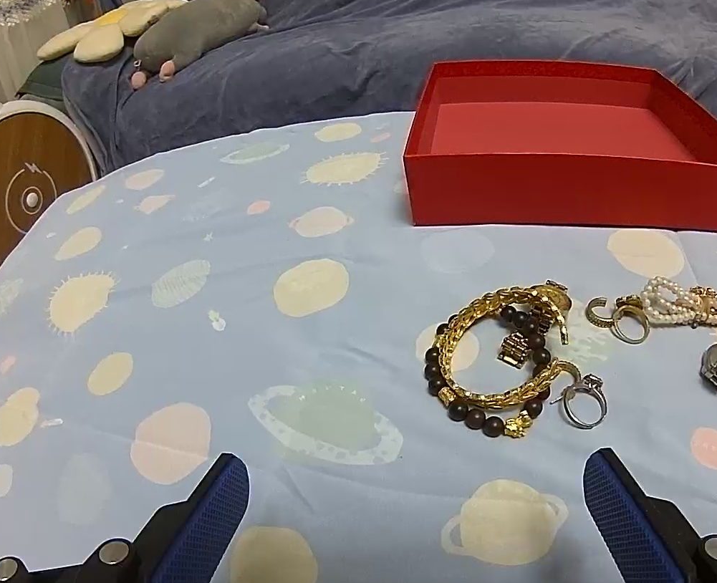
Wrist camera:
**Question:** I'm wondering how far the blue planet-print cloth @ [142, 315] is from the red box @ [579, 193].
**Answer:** That's roughly 28 cm.

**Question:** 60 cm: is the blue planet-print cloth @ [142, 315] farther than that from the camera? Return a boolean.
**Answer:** False

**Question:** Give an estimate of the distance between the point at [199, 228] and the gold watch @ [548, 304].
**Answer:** About 27 cm, straight-line.

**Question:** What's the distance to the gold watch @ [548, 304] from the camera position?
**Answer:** Maybe 19 cm.

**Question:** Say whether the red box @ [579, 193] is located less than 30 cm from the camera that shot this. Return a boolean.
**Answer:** True

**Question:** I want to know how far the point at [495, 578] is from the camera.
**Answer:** About 12 cm.

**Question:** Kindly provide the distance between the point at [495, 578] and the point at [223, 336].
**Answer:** Approximately 18 cm.

